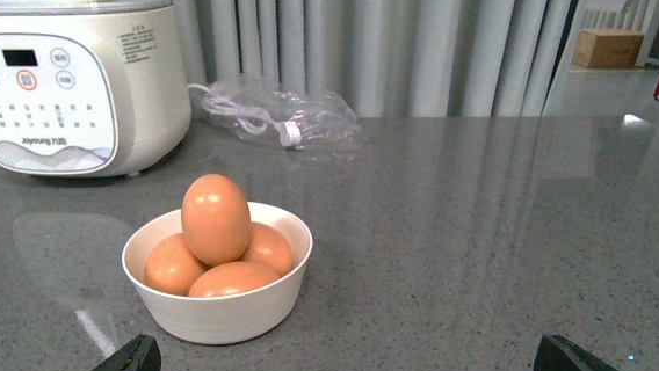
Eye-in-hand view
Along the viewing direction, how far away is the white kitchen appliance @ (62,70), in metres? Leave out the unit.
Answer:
0.411
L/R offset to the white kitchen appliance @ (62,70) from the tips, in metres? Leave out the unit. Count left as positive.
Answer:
0.224
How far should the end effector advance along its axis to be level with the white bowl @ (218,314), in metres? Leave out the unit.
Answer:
0.122
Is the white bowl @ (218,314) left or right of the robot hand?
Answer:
left
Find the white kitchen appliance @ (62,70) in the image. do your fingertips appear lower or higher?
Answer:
lower
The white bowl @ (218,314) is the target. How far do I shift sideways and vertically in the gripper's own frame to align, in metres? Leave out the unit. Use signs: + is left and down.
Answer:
[0.053, 0.089]
